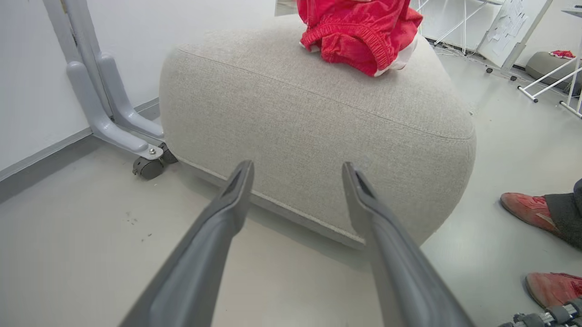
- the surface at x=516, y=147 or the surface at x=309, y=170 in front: The surface at x=309, y=170.
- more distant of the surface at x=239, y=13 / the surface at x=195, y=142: The surface at x=239, y=13.
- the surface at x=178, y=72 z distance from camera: 36.8cm.
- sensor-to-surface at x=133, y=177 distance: 53.6cm.
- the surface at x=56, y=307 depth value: 32.1cm.
